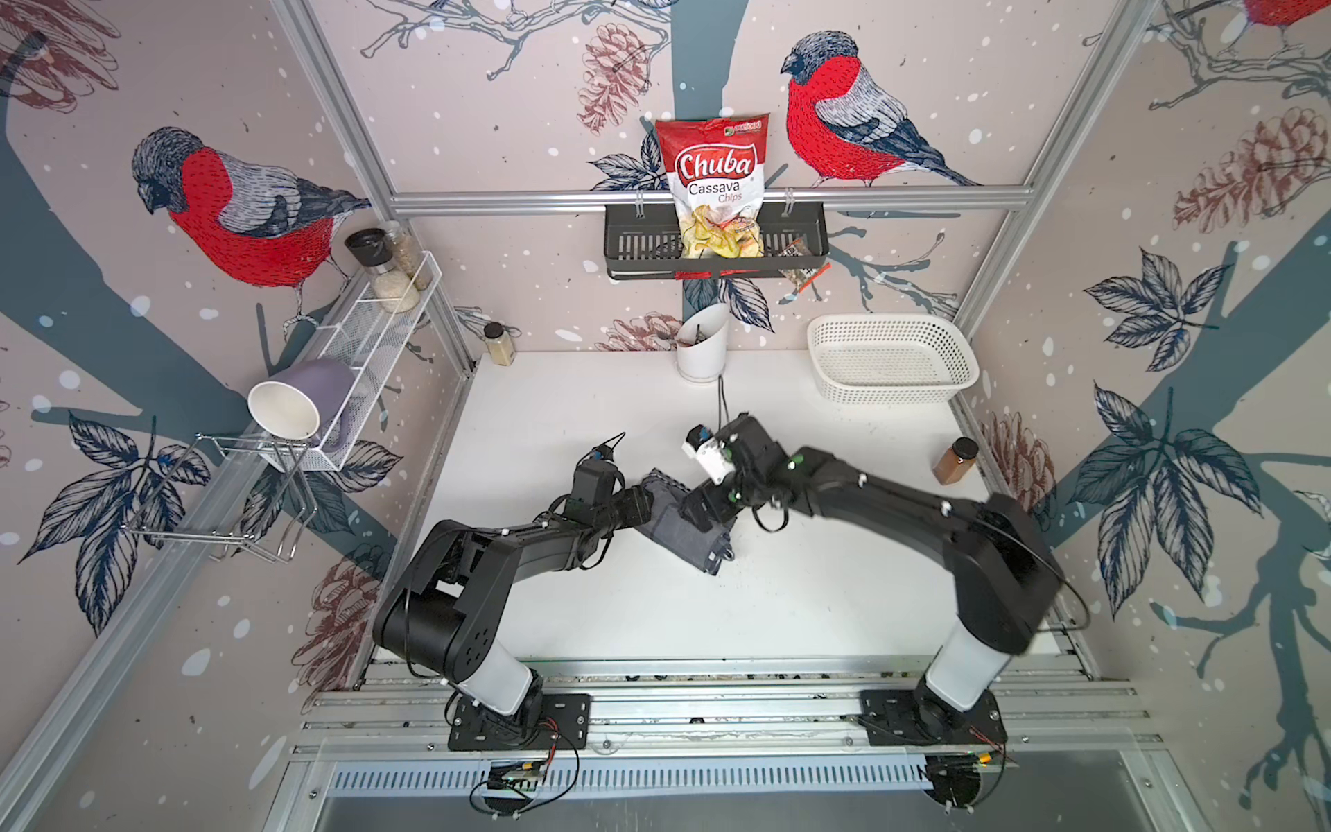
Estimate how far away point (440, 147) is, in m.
0.90
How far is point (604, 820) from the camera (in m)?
0.68
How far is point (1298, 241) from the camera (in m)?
0.55
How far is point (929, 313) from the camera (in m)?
1.21
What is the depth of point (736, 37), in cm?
78.7
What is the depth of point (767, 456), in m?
0.68
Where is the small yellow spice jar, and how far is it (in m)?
(500, 342), 1.183 m
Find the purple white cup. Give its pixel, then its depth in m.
(292, 405), 0.619 m
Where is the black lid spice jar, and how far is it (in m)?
(373, 248), 0.791 m
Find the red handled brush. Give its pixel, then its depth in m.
(792, 297), 1.178 m
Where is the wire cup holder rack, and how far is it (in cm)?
(238, 492), 60.1 cm
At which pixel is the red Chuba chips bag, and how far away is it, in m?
(716, 168), 0.820 m
